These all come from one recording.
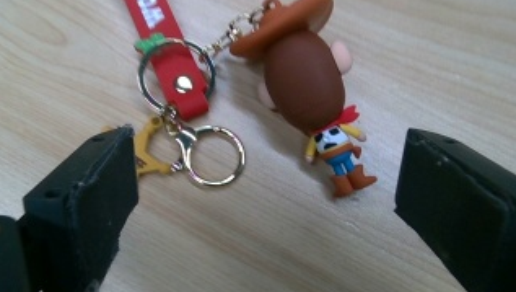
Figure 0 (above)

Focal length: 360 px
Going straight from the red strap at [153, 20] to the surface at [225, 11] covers 1.2 inches.
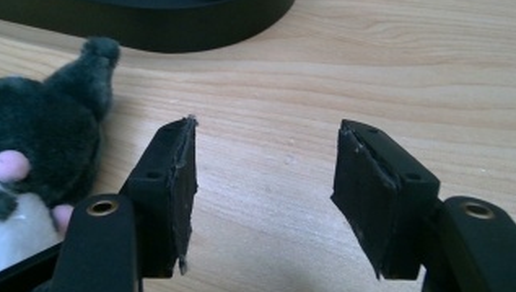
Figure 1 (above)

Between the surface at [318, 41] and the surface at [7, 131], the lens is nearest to the surface at [7, 131].
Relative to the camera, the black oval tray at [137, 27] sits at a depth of 7.4 inches.
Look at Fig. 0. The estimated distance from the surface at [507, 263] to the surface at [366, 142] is 3.0 inches.
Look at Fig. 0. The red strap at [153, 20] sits 5.6 inches from the camera.
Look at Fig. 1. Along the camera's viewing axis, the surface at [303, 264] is 5.3 inches out.
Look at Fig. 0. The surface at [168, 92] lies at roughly 5.3 inches from the camera.
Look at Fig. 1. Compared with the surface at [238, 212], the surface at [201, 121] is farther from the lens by 1.1 inches.
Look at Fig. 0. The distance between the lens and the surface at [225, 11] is 6.1 inches.
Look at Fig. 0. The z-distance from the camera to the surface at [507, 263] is 2.7 inches.
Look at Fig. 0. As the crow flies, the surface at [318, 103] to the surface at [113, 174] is 2.8 inches.
